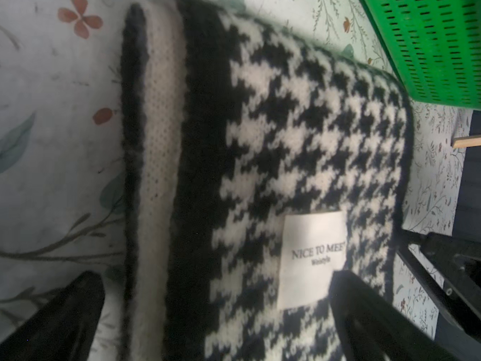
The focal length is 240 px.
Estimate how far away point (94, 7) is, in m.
0.095
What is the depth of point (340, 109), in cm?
11.9
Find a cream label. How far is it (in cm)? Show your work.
Pixel: (312, 258)
Opposite edges: (310, 304), (316, 213)
Span in the image = sqrt((316 - 310)^2 + (304 - 213)^2) = 91 px
Real span: about 4.4 cm
Depth = focal length * real span / span in the image = 240 * 4.4 / 91 = 11.6 cm
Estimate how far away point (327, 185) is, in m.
0.122
